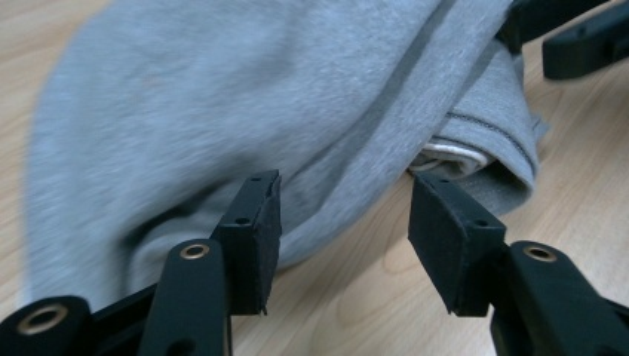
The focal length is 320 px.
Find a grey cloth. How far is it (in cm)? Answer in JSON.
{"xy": [206, 92], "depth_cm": 13.2}
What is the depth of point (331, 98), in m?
0.128
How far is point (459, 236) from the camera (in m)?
0.070
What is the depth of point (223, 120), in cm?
12.1
